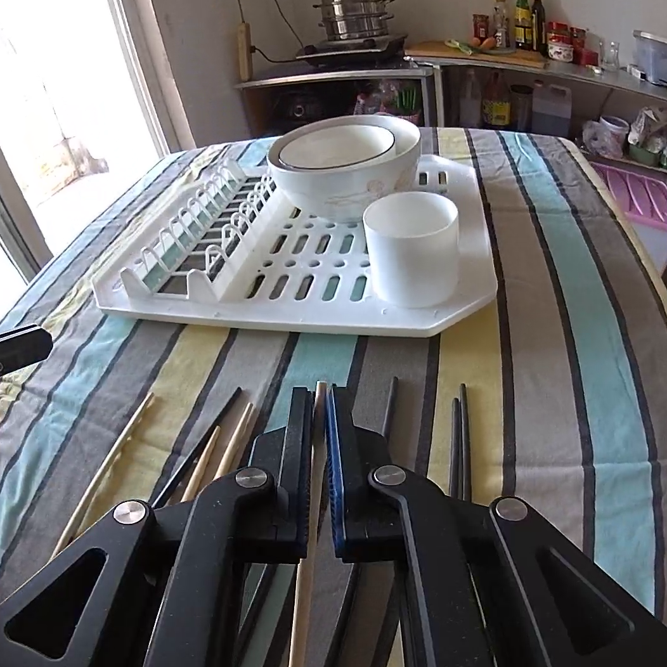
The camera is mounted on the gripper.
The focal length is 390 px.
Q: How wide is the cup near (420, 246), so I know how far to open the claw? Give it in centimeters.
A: 6 centimeters
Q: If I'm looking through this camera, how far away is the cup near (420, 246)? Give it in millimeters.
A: 240 millimeters
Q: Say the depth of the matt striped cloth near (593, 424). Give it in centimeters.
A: 19 centimeters
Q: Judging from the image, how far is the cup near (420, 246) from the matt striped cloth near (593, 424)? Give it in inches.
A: 6 inches
